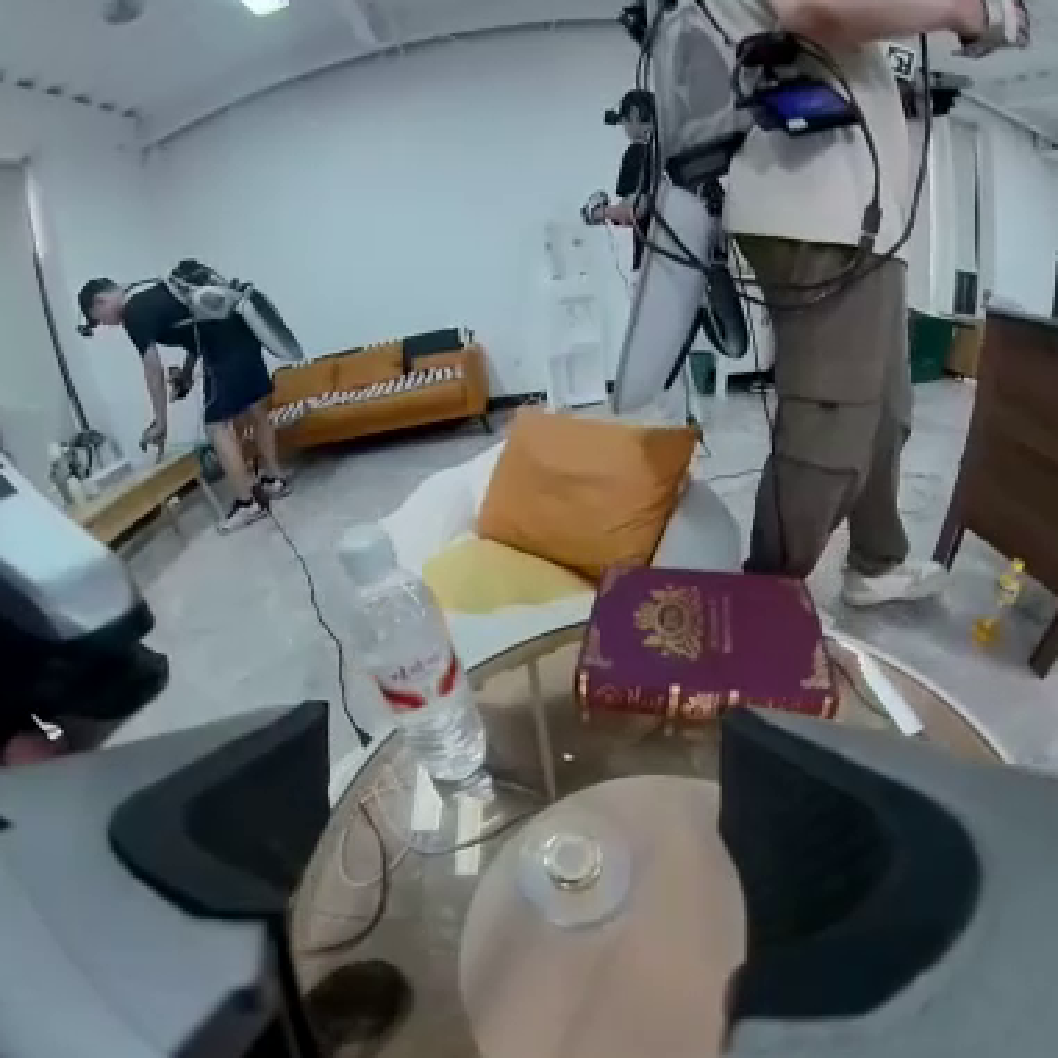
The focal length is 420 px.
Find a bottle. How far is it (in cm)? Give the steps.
Position in the image: (409, 653)
Endpoints: (367, 671), (449, 638)
Span in the image = √((449 − 367)² + (671 − 638)²) = 88 px
Physical span ≈ 5.7 cm
Depth = focal length × physical span ÷ span in the image = 420 × 5.7 ÷ 88 = 27.2 cm
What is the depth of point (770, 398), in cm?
253.7
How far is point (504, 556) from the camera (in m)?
1.047
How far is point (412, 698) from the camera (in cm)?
26.3
